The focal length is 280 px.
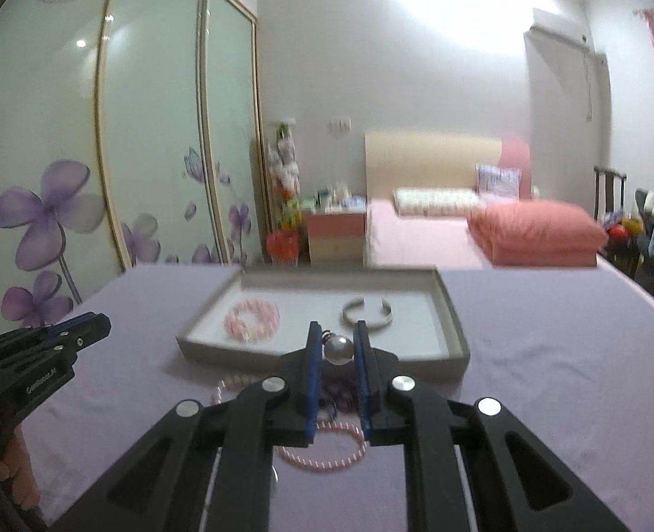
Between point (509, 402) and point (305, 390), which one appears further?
point (509, 402)

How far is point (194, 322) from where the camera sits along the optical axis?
0.333 metres

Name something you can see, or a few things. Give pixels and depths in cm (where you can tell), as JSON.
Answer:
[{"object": "silver cuff", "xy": [367, 315]}, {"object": "grey pearl earring", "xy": [337, 350], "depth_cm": 11.9}, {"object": "pink bead bracelet", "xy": [252, 322]}, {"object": "grey tray", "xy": [454, 329], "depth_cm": 30.0}]

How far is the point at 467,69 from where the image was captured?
1692 mm

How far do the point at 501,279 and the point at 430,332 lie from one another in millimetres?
216

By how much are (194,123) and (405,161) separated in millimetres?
1558

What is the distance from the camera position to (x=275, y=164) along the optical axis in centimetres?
208.1

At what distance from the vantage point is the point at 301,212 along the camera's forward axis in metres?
2.143

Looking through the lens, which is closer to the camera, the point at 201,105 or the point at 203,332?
the point at 203,332

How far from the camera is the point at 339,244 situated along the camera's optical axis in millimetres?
2127

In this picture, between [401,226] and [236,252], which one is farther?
[236,252]

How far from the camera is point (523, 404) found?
0.201m

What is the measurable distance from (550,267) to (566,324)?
101.9 cm

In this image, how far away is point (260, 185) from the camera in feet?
7.373

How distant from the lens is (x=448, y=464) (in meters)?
0.043

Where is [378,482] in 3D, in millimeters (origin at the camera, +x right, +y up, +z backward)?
(37, -165, -165)

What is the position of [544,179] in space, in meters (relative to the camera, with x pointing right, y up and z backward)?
(1.963, 0.779, -1.906)

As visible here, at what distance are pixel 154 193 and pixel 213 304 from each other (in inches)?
39.79
